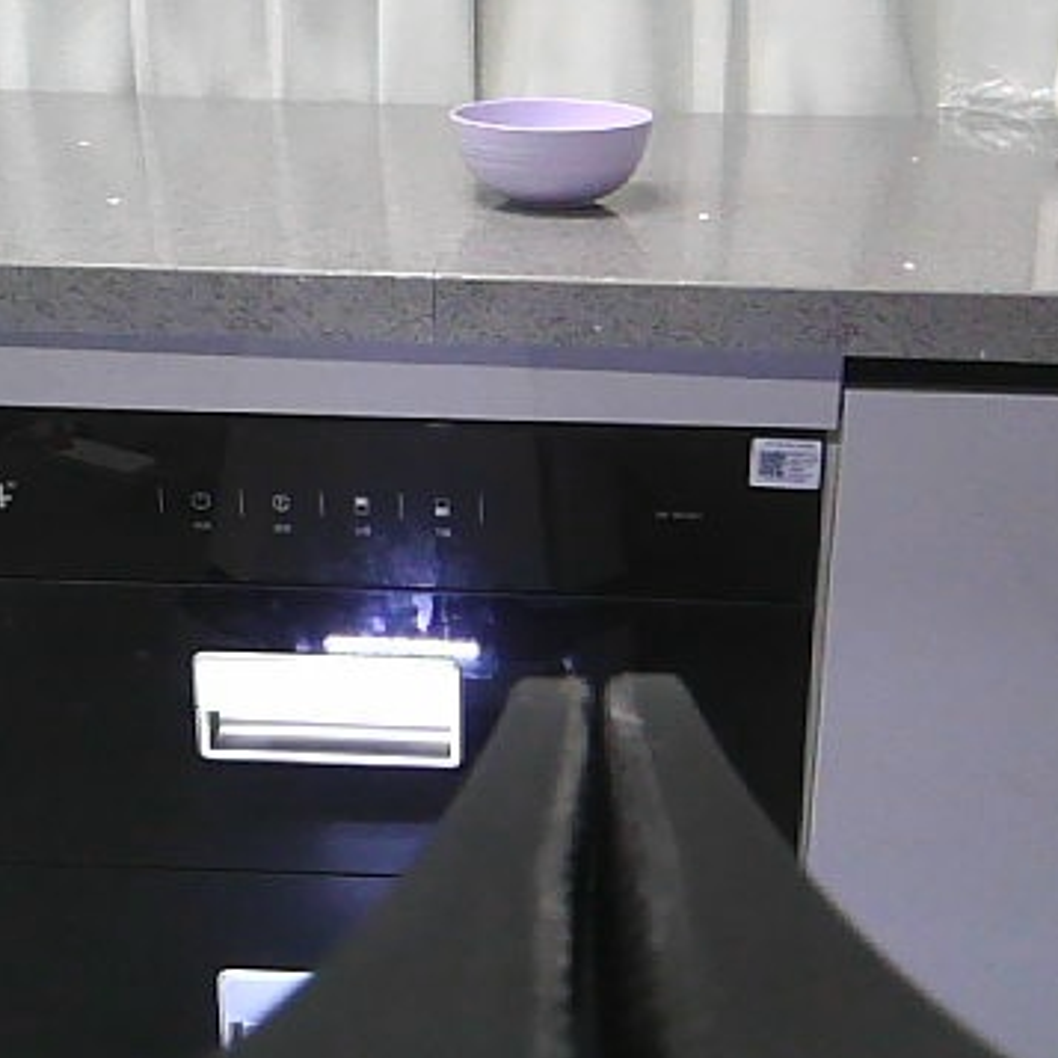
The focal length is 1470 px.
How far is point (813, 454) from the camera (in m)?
0.835
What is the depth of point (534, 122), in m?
1.013
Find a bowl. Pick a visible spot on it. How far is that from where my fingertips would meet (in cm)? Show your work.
Where the fingertips would meet: pixel (603, 791), depth: about 12.0 cm
Bowl: pixel (540, 152), depth: about 90.3 cm
Ahead = object depth - fingertip depth = 90.3 - 12.0 = 78.3 cm
Right of the fingertips: about -3.8 cm
Down from the fingertips: about -19.6 cm
Distance = sqrt(ahead^2 + right^2 + down^2) = sqrt(78.3^2 + (-3.8)^2 + (-19.6)^2) = 80.8 cm
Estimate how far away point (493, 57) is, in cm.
139.1
